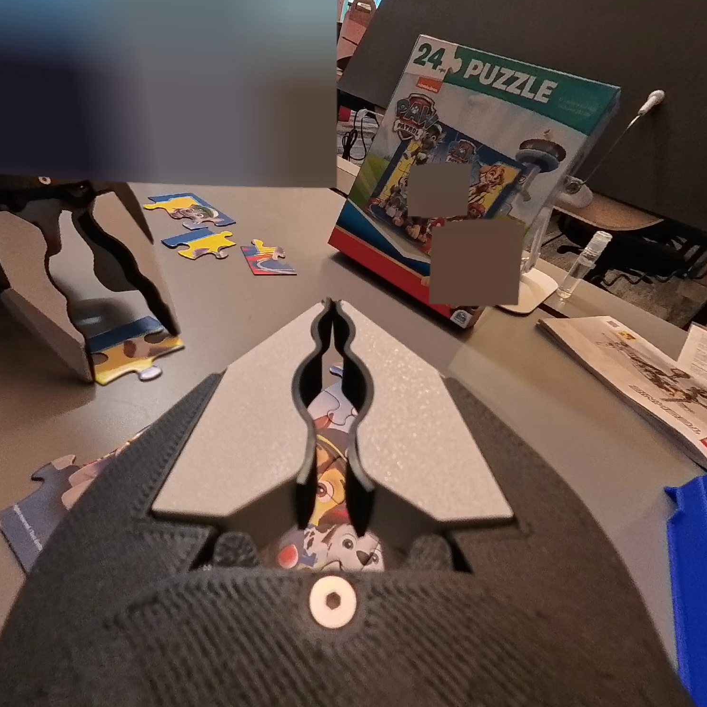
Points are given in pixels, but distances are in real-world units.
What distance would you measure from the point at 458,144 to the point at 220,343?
27.4cm

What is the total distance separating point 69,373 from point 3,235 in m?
0.08

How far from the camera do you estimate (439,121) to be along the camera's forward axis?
348 mm

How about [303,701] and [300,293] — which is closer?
[303,701]

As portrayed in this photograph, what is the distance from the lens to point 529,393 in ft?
1.10

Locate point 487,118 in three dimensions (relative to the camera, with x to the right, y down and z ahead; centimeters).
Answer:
(11.6, -20.4, 32.8)

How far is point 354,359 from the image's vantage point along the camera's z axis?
0.10m

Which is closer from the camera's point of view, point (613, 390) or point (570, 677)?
point (570, 677)

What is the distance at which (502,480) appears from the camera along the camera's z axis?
2.86 inches

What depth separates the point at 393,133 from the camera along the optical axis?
0.37 m

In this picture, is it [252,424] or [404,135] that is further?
[404,135]

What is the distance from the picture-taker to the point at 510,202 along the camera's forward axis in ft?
1.08

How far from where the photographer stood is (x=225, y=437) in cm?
7.8

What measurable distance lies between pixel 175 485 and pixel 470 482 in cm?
5.3

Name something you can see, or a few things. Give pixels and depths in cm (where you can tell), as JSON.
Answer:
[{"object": "puzzle box", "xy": [471, 157]}, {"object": "booklet", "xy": [669, 379], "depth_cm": 39.7}, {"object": "assembled puzzle", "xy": [26, 523], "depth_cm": 16.4}]

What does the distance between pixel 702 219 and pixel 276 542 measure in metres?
0.39

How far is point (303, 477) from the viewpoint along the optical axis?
7.1 cm

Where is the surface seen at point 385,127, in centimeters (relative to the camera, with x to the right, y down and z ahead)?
(3.1, -22.7, 37.5)
